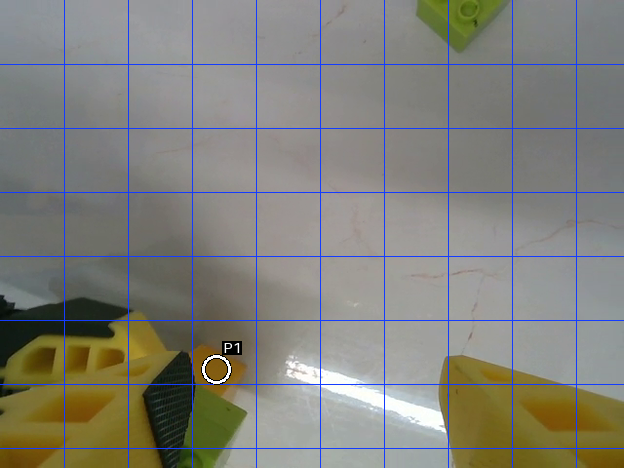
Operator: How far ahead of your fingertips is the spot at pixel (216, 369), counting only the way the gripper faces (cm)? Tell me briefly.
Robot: 8.9 centimeters or so.
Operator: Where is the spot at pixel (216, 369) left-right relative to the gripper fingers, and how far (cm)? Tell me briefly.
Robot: Roughly 5.5 centimeters to the left.
